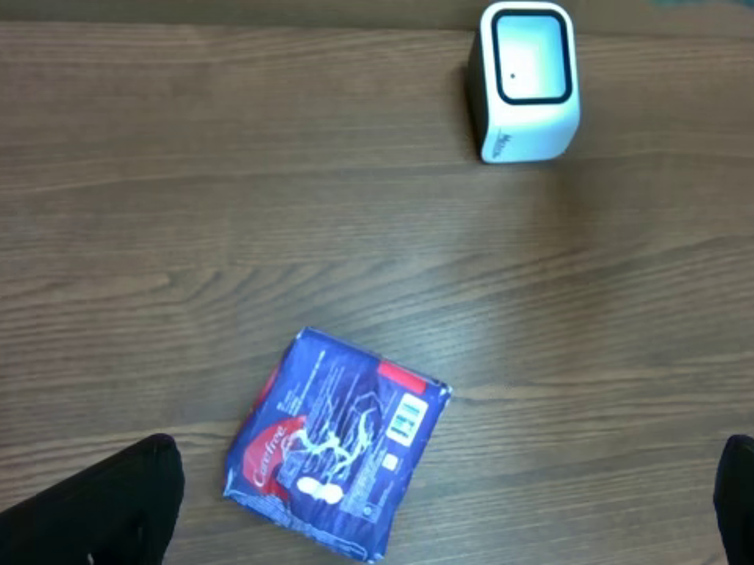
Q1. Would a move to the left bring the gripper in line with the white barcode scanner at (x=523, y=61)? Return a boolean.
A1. False

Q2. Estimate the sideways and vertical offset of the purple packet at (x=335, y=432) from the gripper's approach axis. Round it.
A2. Left by 7 cm; down by 17 cm

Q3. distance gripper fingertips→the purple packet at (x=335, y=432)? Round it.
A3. 27 cm

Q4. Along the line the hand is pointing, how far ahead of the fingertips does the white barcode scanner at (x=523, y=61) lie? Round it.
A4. 42 cm

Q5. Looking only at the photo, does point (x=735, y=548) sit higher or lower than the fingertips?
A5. Lower

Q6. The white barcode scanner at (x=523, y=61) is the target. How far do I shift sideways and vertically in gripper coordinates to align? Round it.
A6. Right by 7 cm; up by 5 cm

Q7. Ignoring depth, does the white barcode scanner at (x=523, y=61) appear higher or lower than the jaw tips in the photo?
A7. Higher

